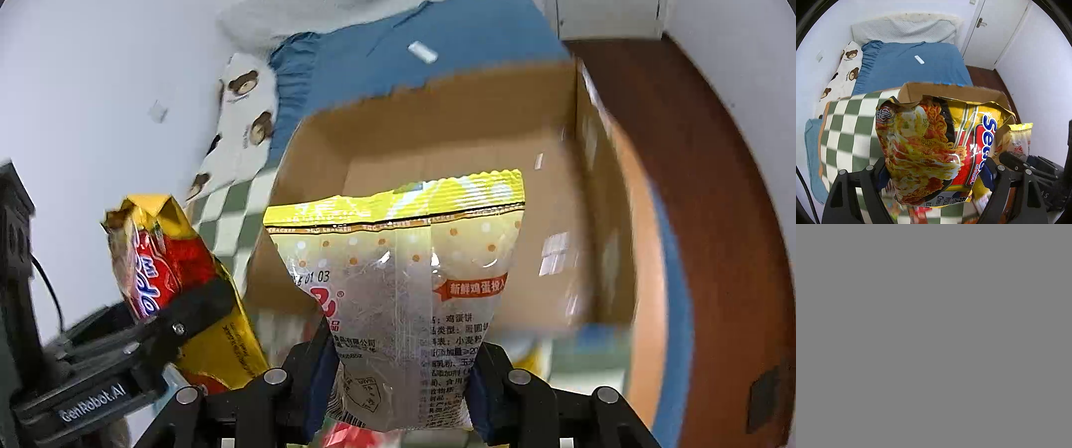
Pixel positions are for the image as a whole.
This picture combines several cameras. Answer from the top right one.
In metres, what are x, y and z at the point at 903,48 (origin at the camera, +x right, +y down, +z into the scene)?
(-0.387, -0.838, 1.053)

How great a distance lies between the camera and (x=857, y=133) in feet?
0.918

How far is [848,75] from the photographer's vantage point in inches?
28.59

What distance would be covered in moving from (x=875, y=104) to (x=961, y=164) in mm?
358

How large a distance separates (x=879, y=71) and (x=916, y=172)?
1058mm

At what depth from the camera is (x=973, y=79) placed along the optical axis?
1.690 metres

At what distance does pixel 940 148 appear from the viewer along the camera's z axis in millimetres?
73

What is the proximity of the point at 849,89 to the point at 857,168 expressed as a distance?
2.695 feet

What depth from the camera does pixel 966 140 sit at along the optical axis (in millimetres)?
74

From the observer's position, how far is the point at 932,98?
0.254 feet

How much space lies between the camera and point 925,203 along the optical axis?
0.259 ft

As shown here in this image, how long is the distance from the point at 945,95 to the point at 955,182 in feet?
0.946

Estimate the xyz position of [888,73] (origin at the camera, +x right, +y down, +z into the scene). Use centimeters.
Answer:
(-43.2, -40.1, 86.2)

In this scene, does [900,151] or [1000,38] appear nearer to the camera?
[900,151]

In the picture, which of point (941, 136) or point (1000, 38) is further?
point (1000, 38)

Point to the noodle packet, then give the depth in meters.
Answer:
(934,145), 0.074 meters

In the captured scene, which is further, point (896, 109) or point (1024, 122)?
point (1024, 122)

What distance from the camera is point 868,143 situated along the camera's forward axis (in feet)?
0.903
